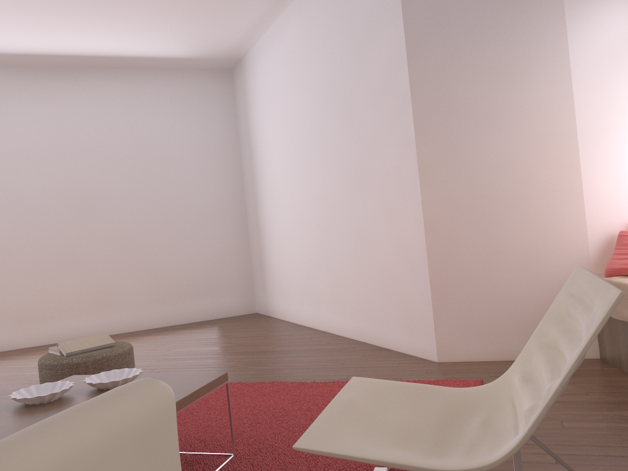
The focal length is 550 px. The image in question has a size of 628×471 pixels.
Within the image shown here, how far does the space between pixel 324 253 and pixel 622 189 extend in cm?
261

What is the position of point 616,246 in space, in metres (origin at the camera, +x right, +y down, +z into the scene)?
(1.84, 0.07, 3.33)

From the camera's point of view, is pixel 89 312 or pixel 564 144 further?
pixel 89 312

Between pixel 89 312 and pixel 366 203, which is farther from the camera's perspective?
pixel 89 312

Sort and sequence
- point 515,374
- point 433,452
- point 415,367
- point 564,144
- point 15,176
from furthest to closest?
point 15,176
point 415,367
point 564,144
point 515,374
point 433,452

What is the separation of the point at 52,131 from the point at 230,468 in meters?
5.46

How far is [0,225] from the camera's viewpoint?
626 cm

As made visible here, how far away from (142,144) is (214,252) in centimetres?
163

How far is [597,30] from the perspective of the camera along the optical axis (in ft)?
11.3

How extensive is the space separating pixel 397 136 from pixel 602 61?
136 centimetres

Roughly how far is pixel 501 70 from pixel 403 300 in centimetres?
173

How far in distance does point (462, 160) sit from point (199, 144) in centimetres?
429

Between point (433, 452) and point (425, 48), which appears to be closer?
point (433, 452)

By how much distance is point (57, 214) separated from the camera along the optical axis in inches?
255

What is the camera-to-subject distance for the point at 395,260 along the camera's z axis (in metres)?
4.13

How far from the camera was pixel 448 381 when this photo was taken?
324cm

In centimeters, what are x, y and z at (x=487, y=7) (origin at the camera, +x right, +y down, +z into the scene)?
(113, -149, 359)

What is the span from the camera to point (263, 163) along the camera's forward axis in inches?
258

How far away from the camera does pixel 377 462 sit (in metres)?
1.44

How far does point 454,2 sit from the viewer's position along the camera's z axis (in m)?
3.65

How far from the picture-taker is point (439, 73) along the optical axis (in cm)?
370

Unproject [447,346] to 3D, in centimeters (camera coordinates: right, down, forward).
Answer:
(91, 76, 375)

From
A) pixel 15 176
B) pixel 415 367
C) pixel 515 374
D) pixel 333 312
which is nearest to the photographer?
pixel 515 374
